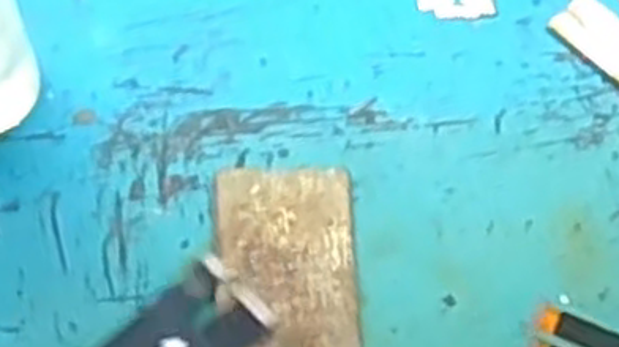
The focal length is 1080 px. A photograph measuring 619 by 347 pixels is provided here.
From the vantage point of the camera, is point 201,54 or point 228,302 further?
point 201,54

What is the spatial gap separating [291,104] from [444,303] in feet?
0.233

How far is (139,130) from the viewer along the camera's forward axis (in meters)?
0.301

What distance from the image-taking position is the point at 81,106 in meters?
0.303

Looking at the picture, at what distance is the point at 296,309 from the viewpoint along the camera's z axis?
0.911 feet

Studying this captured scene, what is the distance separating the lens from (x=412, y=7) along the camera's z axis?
323 mm

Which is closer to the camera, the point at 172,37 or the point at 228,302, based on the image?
the point at 228,302

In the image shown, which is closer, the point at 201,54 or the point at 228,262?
the point at 228,262

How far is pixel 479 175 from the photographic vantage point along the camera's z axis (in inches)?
11.84

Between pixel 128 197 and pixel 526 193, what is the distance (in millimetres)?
109

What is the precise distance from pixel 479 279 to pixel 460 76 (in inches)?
2.46

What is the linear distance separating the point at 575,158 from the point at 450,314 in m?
0.060

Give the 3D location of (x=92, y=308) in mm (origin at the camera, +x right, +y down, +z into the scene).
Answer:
(-56, 35, 279)

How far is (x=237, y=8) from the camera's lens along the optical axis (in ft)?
1.048

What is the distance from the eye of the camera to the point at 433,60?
31.6 centimetres

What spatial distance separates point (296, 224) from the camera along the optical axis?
0.946 ft

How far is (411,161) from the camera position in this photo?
30.1 centimetres

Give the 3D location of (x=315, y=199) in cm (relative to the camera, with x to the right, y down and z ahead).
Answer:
(0.1, 0.7, 29.2)

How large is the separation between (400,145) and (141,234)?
7.6 cm

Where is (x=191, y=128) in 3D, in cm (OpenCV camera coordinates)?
(-3.3, -1.3, 30.2)

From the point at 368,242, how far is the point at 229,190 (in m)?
0.040
